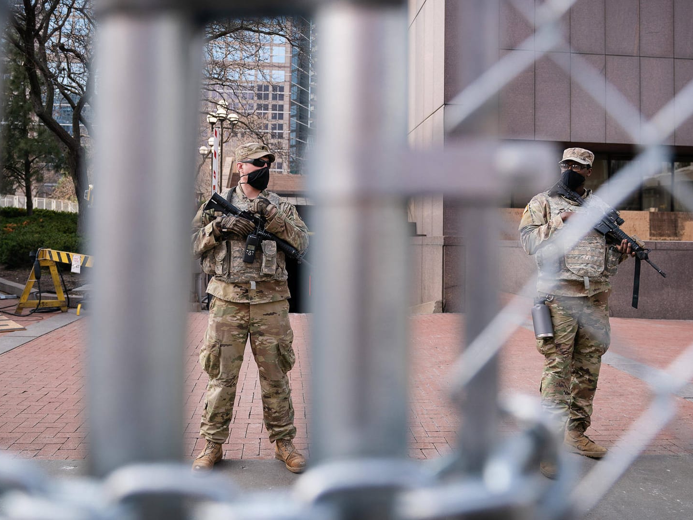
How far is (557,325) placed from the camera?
3.75m

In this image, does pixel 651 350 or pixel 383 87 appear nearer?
pixel 383 87

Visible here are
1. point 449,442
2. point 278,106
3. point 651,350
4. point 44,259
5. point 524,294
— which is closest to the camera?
point 278,106

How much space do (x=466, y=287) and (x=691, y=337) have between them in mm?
9969

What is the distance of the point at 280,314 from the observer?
3645 millimetres

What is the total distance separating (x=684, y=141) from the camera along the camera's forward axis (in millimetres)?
11858

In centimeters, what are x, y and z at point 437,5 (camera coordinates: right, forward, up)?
(155, 1000, 432)

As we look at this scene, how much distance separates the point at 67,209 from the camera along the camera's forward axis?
1630 inches

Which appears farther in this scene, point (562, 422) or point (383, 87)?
point (562, 422)

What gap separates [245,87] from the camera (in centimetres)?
1191

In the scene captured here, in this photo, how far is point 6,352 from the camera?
22.6 ft

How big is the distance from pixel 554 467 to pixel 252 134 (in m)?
21.3

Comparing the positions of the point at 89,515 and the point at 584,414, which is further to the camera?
the point at 584,414

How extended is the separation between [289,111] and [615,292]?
11182 millimetres

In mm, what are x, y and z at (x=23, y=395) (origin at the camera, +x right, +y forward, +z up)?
(-2762, 5076, -1155)

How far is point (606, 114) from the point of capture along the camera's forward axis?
463 inches

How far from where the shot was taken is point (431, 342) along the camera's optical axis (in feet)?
26.0

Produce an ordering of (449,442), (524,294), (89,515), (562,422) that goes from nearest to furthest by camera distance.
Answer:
(89,515) < (524,294) < (562,422) < (449,442)

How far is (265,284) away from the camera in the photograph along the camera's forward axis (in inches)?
143

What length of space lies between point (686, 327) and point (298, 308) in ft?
22.3

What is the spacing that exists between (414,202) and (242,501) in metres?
0.39

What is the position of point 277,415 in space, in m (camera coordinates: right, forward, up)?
(-0.41, 3.54, -0.93)

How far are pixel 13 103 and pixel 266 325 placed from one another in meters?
24.4
